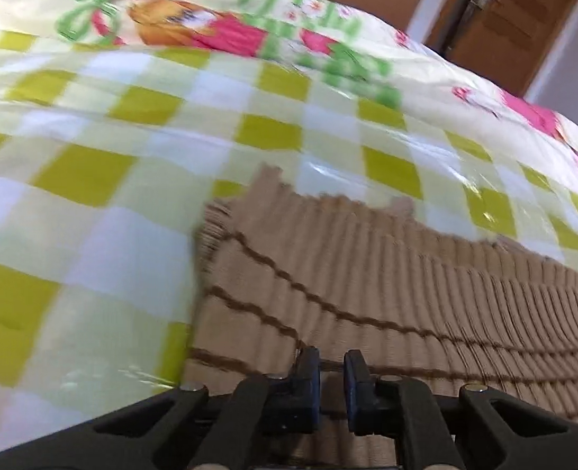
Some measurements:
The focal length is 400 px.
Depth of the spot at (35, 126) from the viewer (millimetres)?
242 millimetres.
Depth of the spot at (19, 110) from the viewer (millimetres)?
254 millimetres.
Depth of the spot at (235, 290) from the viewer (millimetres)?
172 millimetres.
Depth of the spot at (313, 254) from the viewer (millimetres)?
206 millimetres.
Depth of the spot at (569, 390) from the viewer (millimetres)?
174 millimetres.
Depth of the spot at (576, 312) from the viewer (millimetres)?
230 millimetres.
